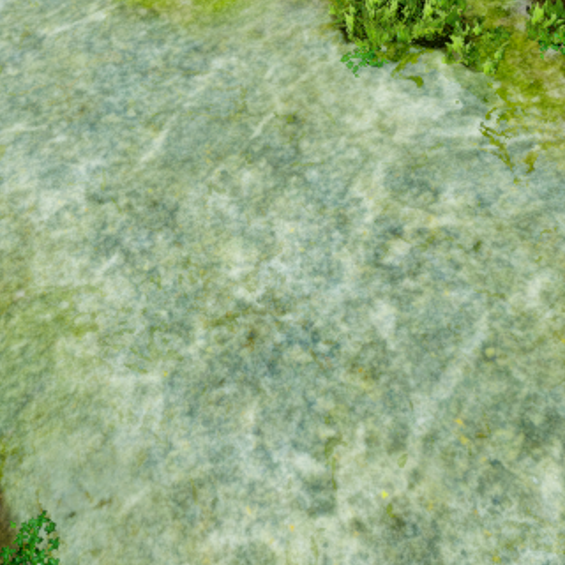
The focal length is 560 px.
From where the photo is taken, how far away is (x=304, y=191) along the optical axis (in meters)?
6.56

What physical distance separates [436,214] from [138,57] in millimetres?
4954

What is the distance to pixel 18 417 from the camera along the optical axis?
569cm

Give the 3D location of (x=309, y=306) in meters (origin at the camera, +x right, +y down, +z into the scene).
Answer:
(0.27, 0.21, 5.93)

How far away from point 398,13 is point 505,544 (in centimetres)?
615

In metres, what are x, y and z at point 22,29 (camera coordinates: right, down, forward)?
(-4.20, -4.08, 8.46)

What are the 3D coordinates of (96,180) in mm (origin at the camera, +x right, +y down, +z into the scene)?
(-2372, -1306, 6951)

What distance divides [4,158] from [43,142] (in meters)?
0.55

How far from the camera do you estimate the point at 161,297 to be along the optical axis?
20.2ft

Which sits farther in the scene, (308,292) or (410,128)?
(410,128)

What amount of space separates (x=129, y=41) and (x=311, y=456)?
6.46 meters

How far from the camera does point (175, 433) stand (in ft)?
18.1

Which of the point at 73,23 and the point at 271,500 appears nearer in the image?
the point at 271,500

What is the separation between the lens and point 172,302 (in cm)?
612

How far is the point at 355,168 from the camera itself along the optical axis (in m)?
6.57

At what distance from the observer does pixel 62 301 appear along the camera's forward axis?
6227mm

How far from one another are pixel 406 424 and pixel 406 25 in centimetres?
508

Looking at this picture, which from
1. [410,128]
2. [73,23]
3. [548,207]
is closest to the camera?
[548,207]

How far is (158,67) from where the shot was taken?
781cm

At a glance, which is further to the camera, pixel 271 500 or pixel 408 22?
pixel 408 22

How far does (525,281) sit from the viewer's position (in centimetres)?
559

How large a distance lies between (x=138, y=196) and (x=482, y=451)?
4569mm

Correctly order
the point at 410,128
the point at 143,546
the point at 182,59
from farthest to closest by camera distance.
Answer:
the point at 182,59, the point at 410,128, the point at 143,546
